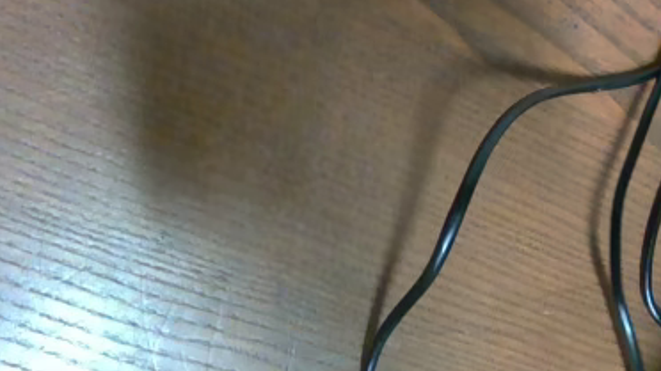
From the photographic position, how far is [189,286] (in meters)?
0.202

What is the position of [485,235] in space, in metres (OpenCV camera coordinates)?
(0.062, 0.020, 0.225)

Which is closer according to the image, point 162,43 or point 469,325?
point 162,43

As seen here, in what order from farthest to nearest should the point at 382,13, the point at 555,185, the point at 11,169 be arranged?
the point at 555,185 > the point at 382,13 > the point at 11,169

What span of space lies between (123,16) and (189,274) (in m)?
0.086

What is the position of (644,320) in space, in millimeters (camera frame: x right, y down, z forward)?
(142, 61, 245)

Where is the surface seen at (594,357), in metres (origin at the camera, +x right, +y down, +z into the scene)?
(0.117, 0.076, 0.241)

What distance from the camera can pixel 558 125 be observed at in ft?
0.747

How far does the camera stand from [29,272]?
7.54 inches

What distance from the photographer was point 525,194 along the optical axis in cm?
22.7

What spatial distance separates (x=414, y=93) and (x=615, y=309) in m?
0.132

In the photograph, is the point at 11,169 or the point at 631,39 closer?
the point at 11,169

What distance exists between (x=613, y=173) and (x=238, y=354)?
0.169 metres

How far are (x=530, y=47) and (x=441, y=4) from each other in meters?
0.040

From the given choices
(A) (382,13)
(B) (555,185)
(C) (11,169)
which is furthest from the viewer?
(B) (555,185)

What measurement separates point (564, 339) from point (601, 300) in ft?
0.079

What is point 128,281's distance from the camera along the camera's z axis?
0.198 metres

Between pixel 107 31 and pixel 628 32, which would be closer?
pixel 107 31

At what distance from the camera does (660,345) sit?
0.249 meters

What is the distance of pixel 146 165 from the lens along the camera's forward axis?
0.197 m

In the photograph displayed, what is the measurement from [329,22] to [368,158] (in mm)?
49

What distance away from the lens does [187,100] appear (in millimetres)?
198

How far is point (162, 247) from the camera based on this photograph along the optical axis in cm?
19.9
